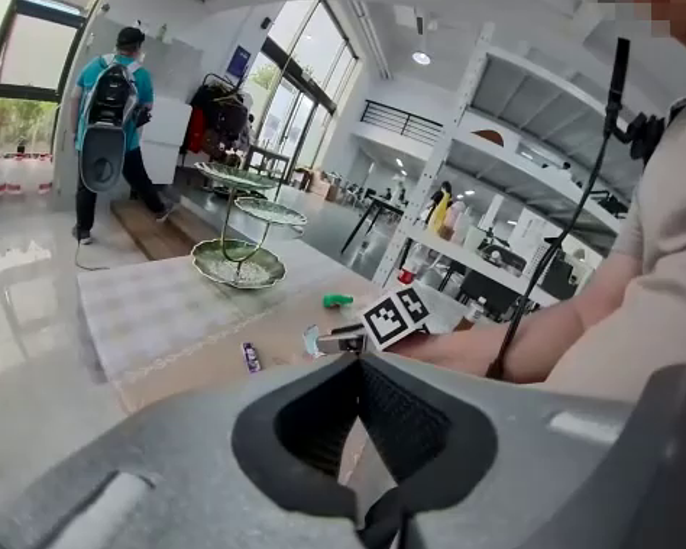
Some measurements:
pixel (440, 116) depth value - 4.78 m.
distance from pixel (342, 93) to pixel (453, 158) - 5.99 m.
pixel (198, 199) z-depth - 2.26 m.
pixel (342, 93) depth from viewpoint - 4.95 m.
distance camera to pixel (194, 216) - 2.06 m.
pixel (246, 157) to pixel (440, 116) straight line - 5.19 m.
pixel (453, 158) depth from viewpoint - 0.99 m.
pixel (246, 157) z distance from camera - 3.35 m.
